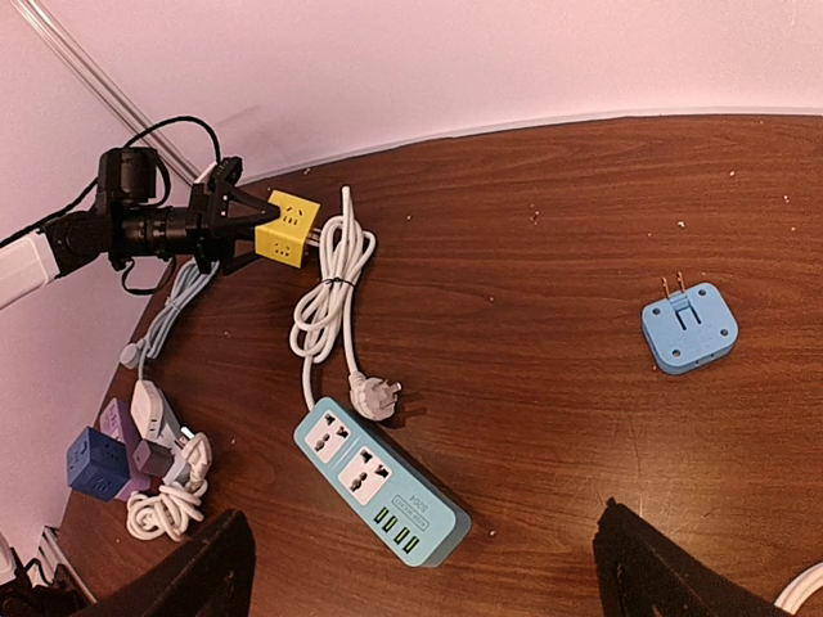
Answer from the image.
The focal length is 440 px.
1. If this photo were flipped vertically, top to bottom, would the teal power strip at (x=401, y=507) be on the left or right side of the blue plug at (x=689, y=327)?
left
2. If the blue plug and the teal power strip are sorted by x with reverse=True, which ends up last, the blue plug or the teal power strip?
the teal power strip
